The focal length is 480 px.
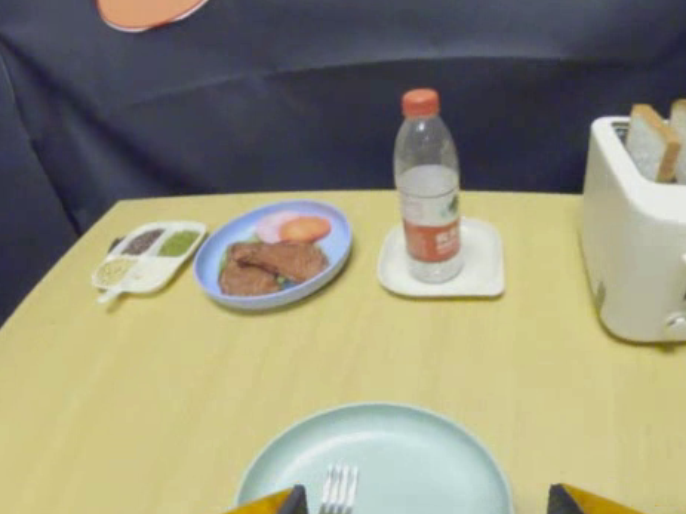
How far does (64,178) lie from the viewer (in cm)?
96.9

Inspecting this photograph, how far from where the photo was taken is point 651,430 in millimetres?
306

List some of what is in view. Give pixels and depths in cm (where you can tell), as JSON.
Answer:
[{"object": "pale green plate", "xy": [420, 504], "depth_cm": 29.7}, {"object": "white toaster", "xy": [667, 245], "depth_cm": 30.4}, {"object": "small sauce tray", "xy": [148, 257], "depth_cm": 64.3}, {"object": "table", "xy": [137, 415], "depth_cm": 42.3}, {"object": "water bottle", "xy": [427, 185]}]

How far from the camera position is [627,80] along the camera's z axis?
58.1cm

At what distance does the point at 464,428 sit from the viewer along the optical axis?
0.320 meters

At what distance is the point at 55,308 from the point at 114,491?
367 millimetres

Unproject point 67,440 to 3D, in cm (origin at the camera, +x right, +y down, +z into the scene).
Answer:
(-30.2, 20.6, 40.3)

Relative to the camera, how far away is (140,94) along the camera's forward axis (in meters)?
0.802

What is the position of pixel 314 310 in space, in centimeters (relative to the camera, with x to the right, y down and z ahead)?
(-3.1, 6.5, 51.5)

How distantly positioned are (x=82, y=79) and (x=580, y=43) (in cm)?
90.7

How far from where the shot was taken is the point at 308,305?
52.4 centimetres

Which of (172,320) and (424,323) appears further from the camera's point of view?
(172,320)

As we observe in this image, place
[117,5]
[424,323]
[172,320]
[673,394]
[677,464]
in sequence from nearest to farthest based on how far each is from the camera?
[677,464] < [673,394] < [424,323] < [172,320] < [117,5]

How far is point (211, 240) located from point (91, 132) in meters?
0.531

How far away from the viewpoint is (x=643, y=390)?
1.119ft

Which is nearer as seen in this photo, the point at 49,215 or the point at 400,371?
the point at 400,371

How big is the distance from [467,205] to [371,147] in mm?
216

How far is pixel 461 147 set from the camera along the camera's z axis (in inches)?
28.65
